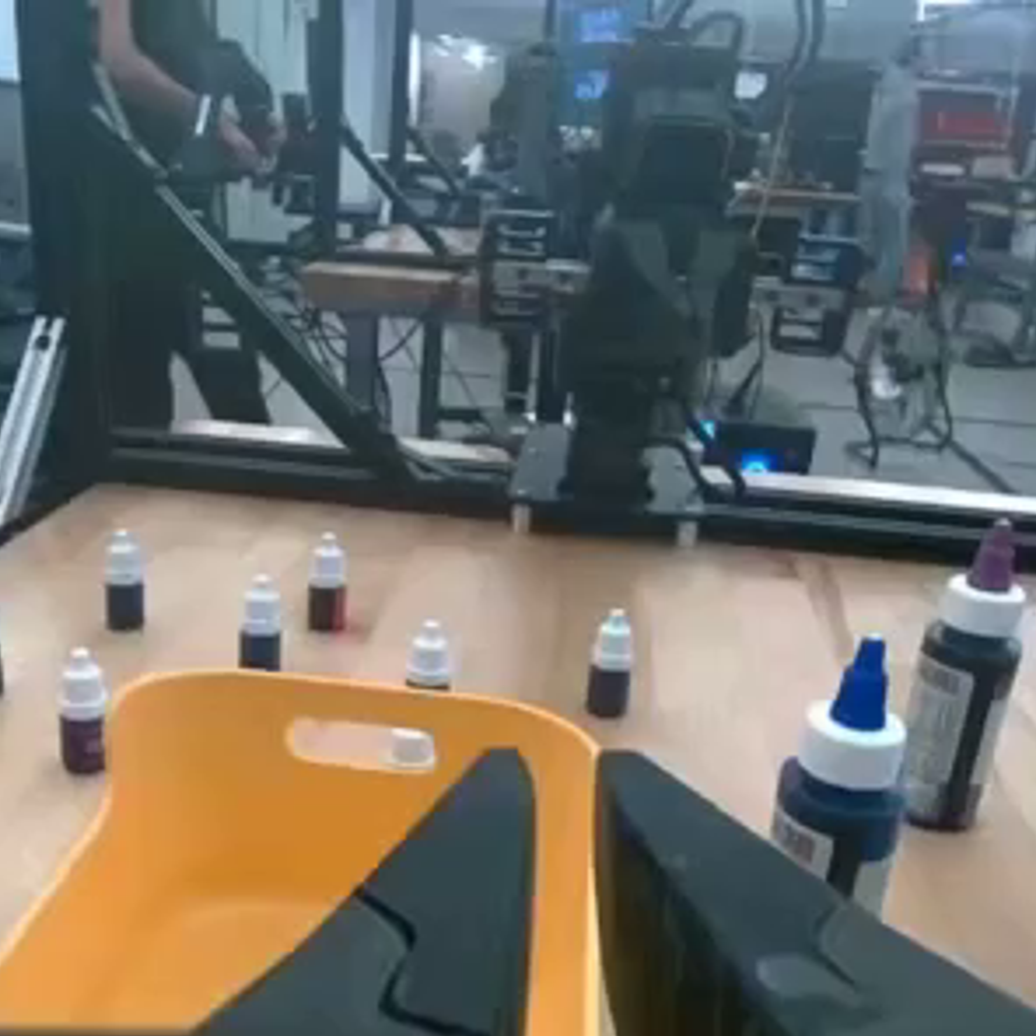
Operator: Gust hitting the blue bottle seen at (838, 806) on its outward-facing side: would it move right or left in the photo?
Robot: left
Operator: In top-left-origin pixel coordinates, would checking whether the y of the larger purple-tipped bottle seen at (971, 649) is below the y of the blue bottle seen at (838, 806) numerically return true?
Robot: yes
